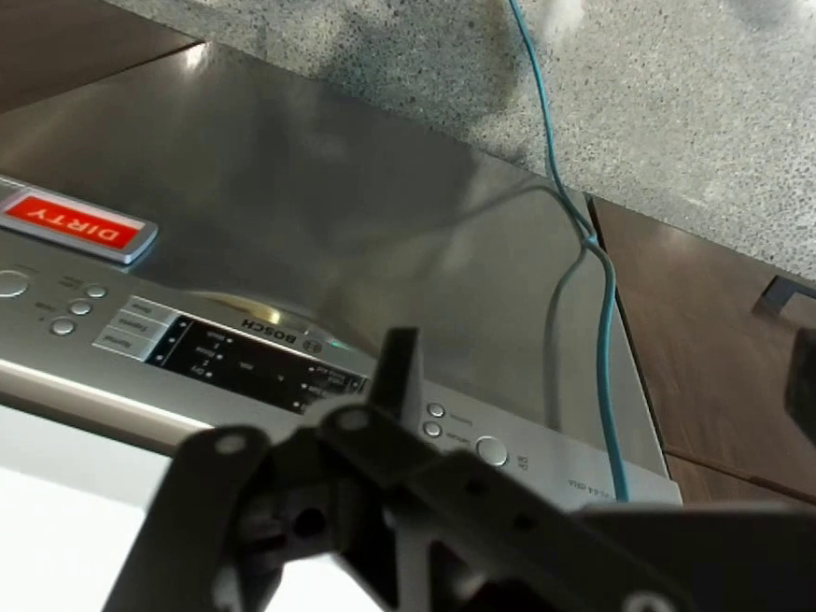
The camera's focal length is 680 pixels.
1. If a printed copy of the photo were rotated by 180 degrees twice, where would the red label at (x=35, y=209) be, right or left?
Left
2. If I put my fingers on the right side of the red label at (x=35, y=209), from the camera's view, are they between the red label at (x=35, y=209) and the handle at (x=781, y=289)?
Yes
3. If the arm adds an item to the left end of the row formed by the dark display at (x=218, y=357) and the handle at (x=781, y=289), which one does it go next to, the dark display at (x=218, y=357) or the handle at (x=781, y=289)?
The dark display
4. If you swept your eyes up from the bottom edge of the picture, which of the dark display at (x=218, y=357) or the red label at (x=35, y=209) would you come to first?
The dark display
